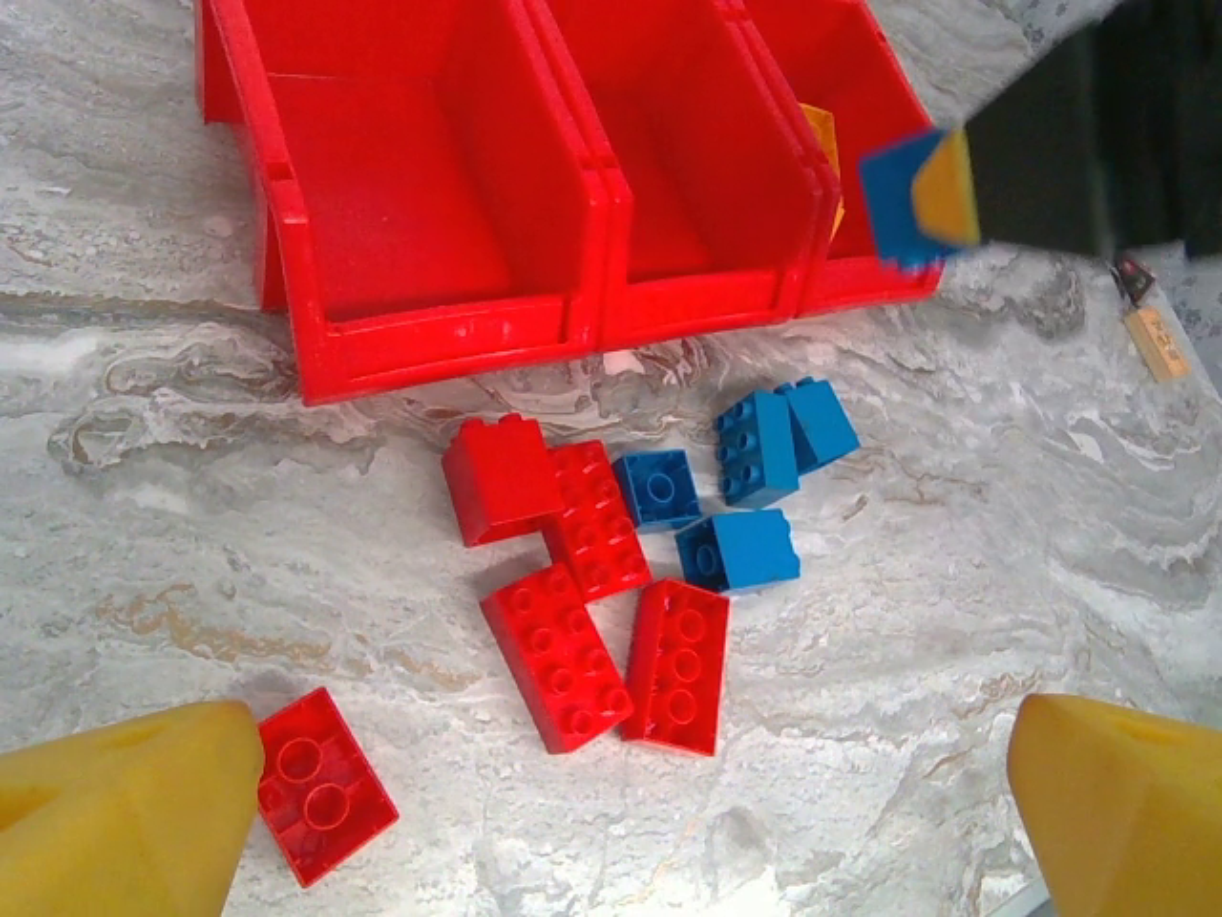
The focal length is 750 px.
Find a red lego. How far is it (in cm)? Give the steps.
Location: (676, 660)
Edge pixels: (667, 744), (686, 585)
Apparent size = sqrt((686 - 667)^2 + (744 - 585)^2) = 160 px
Real size ≈ 6.2 cm
Depth = focal length * real size / apparent size = 750 * 6.2 / 160 = 29.1 cm
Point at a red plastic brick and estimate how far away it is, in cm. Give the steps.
Location: (325, 803)
Edge pixels: (273, 716), (352, 854)
Apparent size = sqrt((352 - 273)^2 + (854 - 716)^2) = 159 px
Real size ≈ 4.7 cm
Depth = focal length * real size / apparent size = 750 * 4.7 / 159 = 22.2 cm
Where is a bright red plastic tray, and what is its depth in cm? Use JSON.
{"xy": [499, 182], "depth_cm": 33.8}
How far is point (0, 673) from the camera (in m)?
0.22
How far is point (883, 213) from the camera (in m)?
0.26
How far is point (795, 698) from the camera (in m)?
0.34
